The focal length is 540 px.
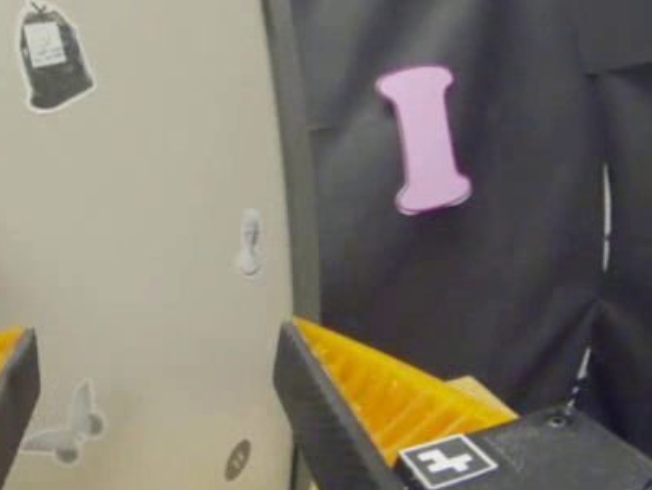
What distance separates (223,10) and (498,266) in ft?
2.984

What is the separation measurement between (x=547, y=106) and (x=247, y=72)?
0.854m

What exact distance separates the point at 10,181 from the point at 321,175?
794 millimetres

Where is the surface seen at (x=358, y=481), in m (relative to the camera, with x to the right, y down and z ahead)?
(0.011, 0.055, 0.098)

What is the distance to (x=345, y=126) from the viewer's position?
933mm

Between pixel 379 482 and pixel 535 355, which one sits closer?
pixel 379 482

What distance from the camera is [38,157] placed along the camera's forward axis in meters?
0.182

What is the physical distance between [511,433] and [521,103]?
1.016 meters

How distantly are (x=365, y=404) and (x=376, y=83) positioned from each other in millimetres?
886

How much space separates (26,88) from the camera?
6.73 inches

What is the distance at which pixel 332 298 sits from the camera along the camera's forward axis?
101.6 cm

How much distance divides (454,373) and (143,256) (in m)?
1.026

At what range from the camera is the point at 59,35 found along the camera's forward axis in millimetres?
183

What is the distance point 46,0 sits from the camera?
0.565 ft

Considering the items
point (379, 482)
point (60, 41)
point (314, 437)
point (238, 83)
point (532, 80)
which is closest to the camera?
point (379, 482)

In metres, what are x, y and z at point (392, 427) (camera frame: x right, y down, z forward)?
(0.018, 0.046, 0.112)

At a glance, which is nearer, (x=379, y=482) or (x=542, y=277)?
(x=379, y=482)

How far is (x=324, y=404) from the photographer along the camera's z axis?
0.123 m

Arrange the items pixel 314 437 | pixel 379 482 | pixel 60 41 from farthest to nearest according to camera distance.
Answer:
pixel 60 41 → pixel 314 437 → pixel 379 482

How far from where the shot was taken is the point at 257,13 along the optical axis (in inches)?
13.57

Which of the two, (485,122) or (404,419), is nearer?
(404,419)

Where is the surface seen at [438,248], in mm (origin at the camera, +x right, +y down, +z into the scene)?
(224, 15, 1030)

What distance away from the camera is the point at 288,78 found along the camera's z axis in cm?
36.7
